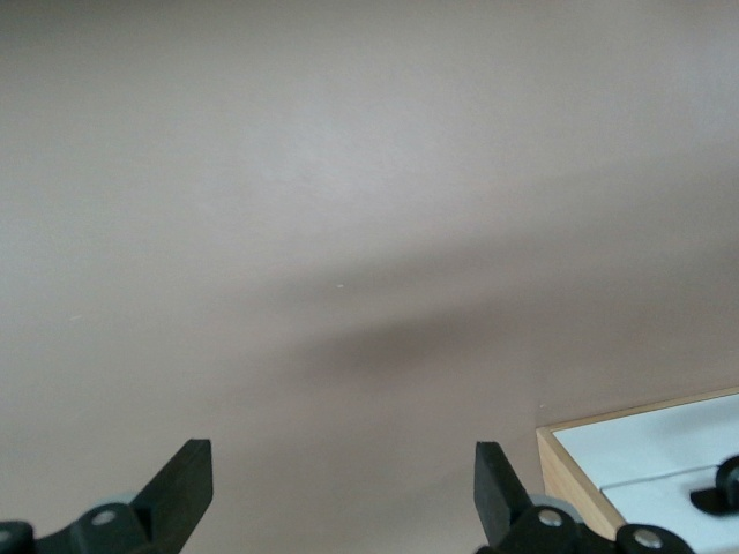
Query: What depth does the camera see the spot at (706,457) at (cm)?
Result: 39.1 cm
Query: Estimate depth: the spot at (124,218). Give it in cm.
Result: 43.8 cm
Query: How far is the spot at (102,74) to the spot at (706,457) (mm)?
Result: 649 mm
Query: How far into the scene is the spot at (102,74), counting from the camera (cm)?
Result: 41.5 cm
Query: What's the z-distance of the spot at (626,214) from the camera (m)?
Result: 0.454 m
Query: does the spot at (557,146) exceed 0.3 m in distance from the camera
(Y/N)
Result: Y
